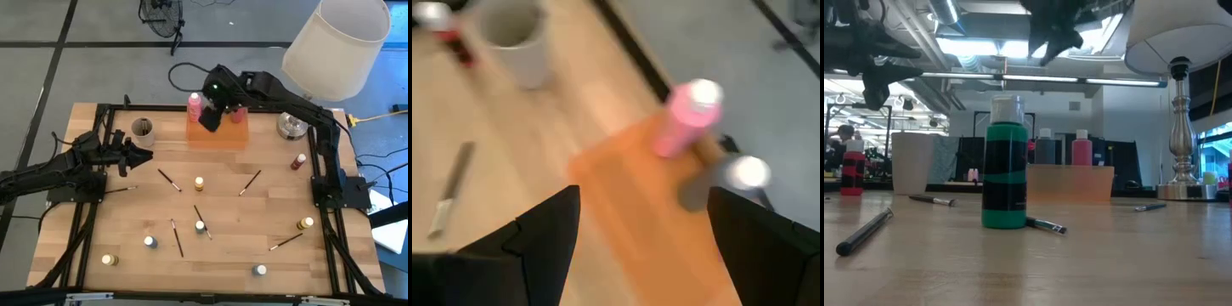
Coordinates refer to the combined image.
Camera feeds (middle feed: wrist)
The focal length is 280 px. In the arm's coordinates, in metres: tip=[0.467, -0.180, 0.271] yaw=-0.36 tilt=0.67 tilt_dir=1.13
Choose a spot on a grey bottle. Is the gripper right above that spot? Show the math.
Grey bottle: at (734, 177)
Where the gripper would land: (615, 227)
Error right in the image: about 0.100 m
Error up in the image: about 0.038 m
Image right, in the arm's axes = (cos(yaw), sin(yaw)) = (cos(-0.36), sin(-0.36)) = (0.936, -0.352)
Image up, in the arm's axes = (-sin(yaw), cos(yaw)) = (0.352, 0.936)
Move = error right * image right + error up * image up = 0.100 * (0.936, -0.352) + 0.038 * (0.352, 0.936) = (0.107, 0.000) m
Goal = tip + move = (0.467, -0.180) + (0.107, 0.000) = (0.574, -0.180) m
Distance to move = sqrt(0.107^2 + 0.000^2) = 0.107 m
Lined up (within 0.02 m)? 0.107 >= 0.02, so no
